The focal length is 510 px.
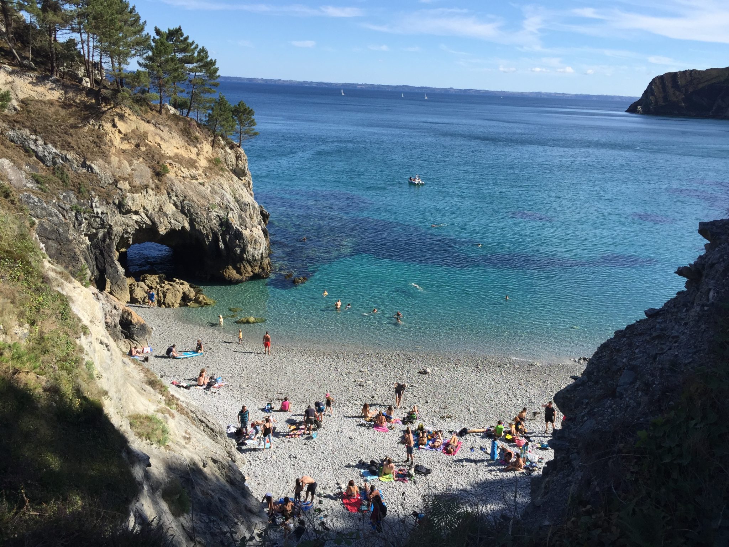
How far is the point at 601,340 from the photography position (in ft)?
100

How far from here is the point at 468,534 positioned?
803 cm

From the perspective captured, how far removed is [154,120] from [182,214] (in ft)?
24.3

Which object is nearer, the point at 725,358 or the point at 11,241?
the point at 725,358

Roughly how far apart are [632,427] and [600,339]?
23219 mm

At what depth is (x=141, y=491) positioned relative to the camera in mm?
10250

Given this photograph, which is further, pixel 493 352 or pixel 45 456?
pixel 493 352

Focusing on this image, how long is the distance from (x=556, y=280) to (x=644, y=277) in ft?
24.8

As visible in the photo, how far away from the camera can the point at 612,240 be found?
49500 mm

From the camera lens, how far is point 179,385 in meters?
23.5

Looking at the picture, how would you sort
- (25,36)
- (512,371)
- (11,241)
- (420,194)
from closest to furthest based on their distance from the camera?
(11,241), (512,371), (25,36), (420,194)

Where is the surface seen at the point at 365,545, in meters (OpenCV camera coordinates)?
(0.01, 4.48, 8.47)

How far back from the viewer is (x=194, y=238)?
3600 cm

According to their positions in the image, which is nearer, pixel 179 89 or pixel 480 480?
pixel 480 480

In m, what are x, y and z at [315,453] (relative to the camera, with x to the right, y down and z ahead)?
(-1.84, 6.74, 19.22)

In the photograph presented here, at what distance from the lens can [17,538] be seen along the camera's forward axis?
6.93 metres

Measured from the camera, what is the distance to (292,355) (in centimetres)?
2806

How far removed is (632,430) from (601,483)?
132 centimetres

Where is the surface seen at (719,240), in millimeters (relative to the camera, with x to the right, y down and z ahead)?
(8117, -753, 11758)

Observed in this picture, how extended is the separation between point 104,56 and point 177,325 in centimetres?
1839

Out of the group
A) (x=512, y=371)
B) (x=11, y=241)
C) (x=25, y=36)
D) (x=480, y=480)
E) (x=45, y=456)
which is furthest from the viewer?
(x=25, y=36)

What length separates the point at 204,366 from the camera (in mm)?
26109

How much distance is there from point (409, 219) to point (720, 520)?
4732 centimetres
